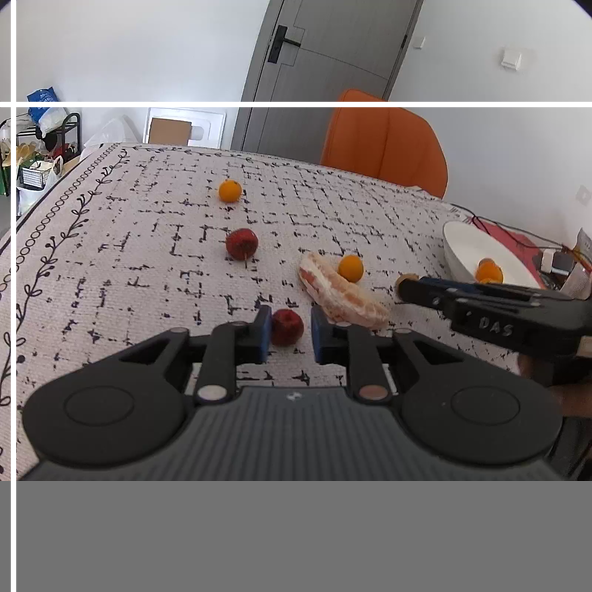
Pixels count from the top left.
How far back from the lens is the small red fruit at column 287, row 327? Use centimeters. Somewhere near 17 cm.
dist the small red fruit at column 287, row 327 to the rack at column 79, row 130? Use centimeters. About 182 cm apart.
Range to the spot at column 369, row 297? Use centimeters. About 21 cm from the camera.
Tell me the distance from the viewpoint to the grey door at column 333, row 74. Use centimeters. Maybe 139 cm.
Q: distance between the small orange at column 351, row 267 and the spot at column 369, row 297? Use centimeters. My estimate is 3 cm.
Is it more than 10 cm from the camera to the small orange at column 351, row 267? yes
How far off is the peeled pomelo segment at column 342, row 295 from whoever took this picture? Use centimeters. About 20 cm.
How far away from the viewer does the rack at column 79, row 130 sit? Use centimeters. I'd estimate 118 cm.
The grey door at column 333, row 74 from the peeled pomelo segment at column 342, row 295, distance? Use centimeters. It's about 160 cm.
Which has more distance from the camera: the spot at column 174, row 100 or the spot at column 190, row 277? The spot at column 174, row 100 is the more distant one.
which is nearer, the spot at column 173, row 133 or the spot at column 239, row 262 Looks like the spot at column 239, row 262.
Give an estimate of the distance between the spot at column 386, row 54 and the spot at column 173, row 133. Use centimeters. 138 cm or so.
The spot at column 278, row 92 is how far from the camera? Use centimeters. Its depth is about 140 cm.
